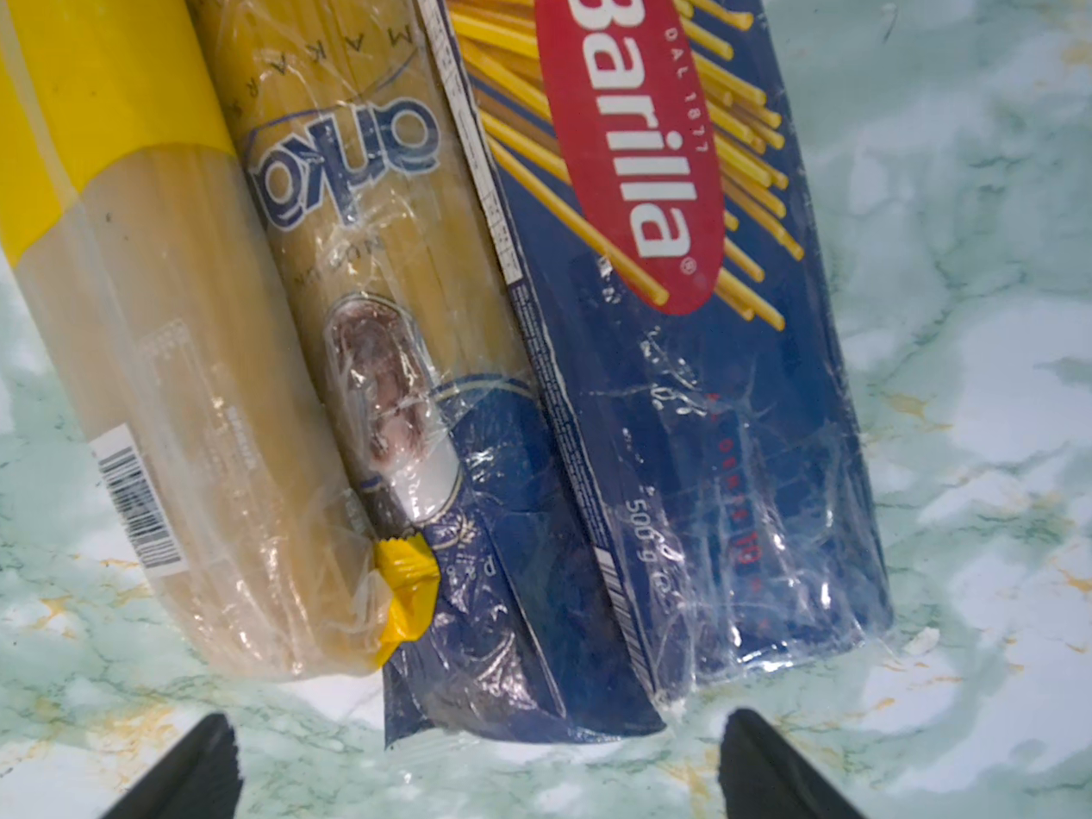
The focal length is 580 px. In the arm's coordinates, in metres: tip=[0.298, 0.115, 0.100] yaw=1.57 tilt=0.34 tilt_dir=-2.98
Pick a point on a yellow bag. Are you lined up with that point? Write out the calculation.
Yellow bag: at (103, 178)
Going straight down, the gripper lands at: (481, 601)
Offset right in the picture ≈ -0.079 m
Offset up in the picture ≈ 0.092 m
Picture right, in the arm's axes = (cos(yaw), sin(yaw)) = (cos(1.57), sin(1.57)) = (0.001, 1.000)
Picture up, in the arm's axes = (-sin(yaw), cos(yaw)) = (-1.000, 0.001)
Move = offset right × picture right + offset up × picture up = -0.079 × (0.001, 1.000) + 0.092 × (-1.000, 0.001) = (-0.092, -0.079) m
Goal = tip + move = (0.298, 0.115) + (-0.092, -0.079) = (0.206, 0.036) m
Distance to move = √((-0.092)² + (-0.079)²) = 0.121 m
Lined up (within 0.02 m)? 0.121 ≥ 0.02, so no
